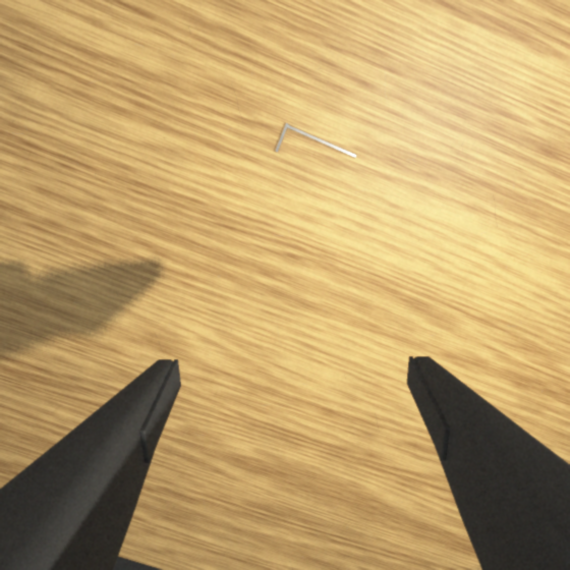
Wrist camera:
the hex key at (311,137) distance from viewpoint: 14.9 in
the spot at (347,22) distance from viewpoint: 13.8 in
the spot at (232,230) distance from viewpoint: 16.2 in
